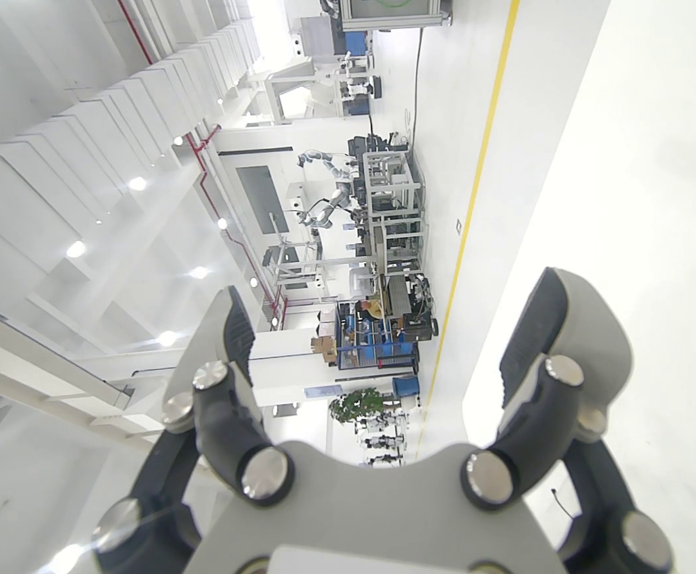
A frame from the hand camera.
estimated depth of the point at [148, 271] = 210.0 inches
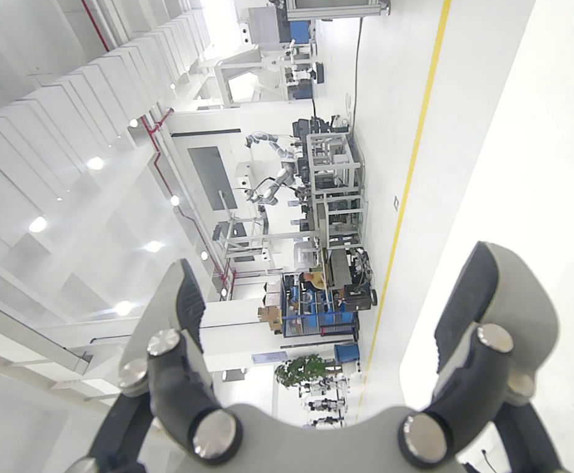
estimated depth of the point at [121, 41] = 213.8 inches
